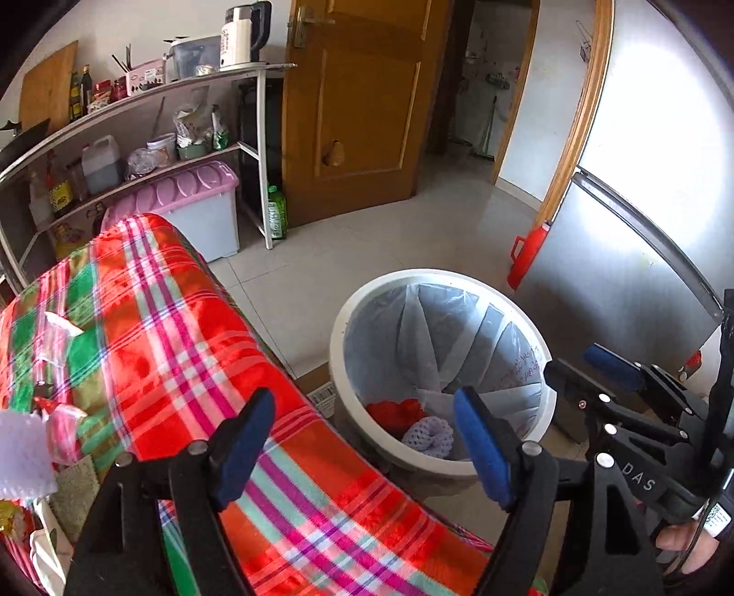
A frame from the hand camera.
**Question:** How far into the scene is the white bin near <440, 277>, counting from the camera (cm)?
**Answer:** Roughly 34 cm.

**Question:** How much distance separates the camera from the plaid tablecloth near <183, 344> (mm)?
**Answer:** Depth: 177 mm.

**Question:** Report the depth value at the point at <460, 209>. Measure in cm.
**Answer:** I'd say 159 cm.

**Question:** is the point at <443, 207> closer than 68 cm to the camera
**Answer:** No.

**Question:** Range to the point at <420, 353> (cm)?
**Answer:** About 41 cm from the camera.

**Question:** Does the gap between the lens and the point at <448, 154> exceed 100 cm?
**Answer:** Yes.

